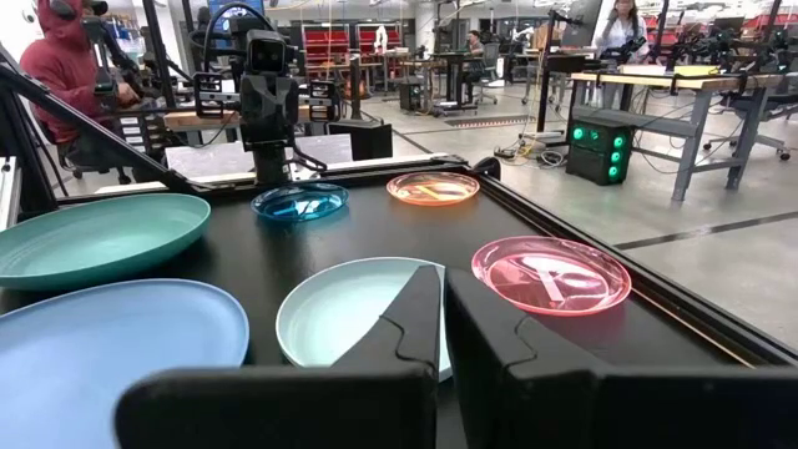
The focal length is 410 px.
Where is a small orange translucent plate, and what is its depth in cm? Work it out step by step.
Pixel: (425, 188)
Edge pixels: (388, 188), (478, 188)
Apparent span = 478 - 388 = 90 px
True span ≈ 15.6 cm
Depth = focal length · true span / apparent span = 410 · 15.6 / 90 = 71.1 cm
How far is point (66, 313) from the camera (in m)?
0.388
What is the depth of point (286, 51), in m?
0.548
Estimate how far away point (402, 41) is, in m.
4.969
